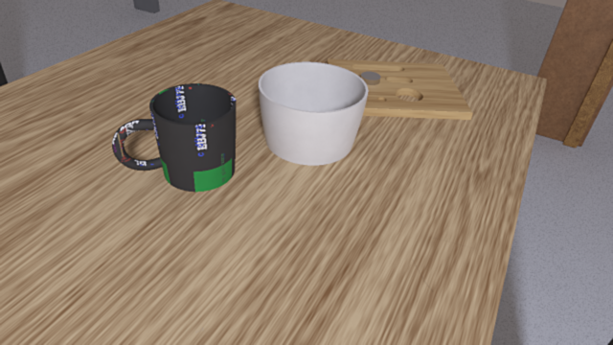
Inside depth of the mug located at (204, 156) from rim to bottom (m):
0.067
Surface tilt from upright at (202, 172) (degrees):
3
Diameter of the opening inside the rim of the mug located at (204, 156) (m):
0.070
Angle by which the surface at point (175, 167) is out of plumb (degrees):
3
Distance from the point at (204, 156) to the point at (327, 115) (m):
0.119
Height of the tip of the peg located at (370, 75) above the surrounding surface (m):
0.007
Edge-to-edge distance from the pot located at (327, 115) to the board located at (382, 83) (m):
0.015
